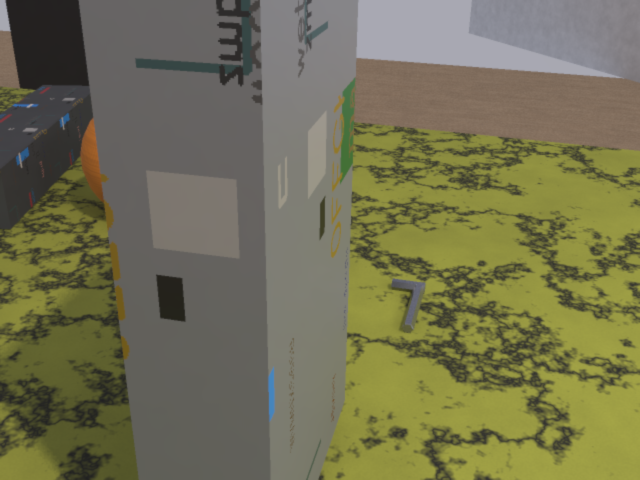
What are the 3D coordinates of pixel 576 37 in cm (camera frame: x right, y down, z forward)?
(167.5, -132.2, 476.3)

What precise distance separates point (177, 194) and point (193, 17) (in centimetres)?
3.8

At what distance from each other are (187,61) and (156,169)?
0.082 ft

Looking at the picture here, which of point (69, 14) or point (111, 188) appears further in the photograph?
point (69, 14)

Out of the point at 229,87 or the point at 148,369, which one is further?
the point at 148,369

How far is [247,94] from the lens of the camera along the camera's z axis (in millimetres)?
144

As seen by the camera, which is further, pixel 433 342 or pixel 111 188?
pixel 433 342

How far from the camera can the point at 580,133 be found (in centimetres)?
343.0

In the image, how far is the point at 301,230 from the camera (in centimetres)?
18.9

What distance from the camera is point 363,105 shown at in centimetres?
382.6

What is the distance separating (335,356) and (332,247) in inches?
1.92

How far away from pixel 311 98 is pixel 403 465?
0.146 metres

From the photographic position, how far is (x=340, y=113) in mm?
221

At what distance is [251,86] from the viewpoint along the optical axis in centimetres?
14.3

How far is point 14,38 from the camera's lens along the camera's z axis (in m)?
2.929

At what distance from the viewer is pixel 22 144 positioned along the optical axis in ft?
1.510

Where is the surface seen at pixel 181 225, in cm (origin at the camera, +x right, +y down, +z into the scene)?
(-3.1, -0.3, 16.1)
